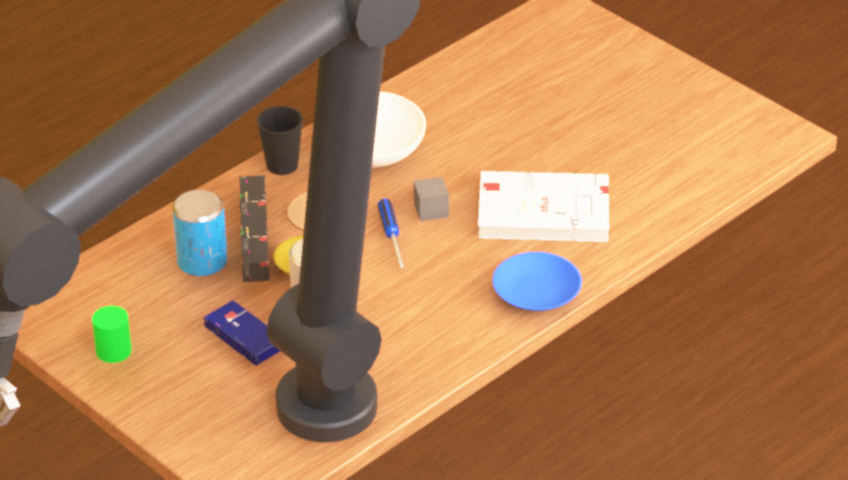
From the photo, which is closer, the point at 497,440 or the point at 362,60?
the point at 362,60

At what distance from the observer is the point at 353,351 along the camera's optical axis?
334.3cm

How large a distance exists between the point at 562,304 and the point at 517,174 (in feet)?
1.005

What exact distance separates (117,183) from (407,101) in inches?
44.01

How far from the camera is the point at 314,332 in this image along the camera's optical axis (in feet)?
10.902

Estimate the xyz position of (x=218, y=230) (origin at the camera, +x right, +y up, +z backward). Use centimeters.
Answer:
(-29.7, 1.4, -364.3)

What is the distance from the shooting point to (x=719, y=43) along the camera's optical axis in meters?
5.770

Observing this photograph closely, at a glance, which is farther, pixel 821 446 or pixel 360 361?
pixel 821 446

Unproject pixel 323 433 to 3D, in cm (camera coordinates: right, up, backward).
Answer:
(-13.6, -26.1, -339.9)

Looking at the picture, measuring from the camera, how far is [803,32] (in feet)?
19.037

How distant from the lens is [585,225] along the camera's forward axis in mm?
3734

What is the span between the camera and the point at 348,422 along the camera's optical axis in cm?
339.9

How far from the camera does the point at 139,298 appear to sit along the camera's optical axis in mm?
3648

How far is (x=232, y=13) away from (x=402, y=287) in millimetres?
2329

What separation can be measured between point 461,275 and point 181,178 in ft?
5.955

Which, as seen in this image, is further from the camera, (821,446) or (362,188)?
(821,446)

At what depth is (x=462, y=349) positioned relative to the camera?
355.9 cm
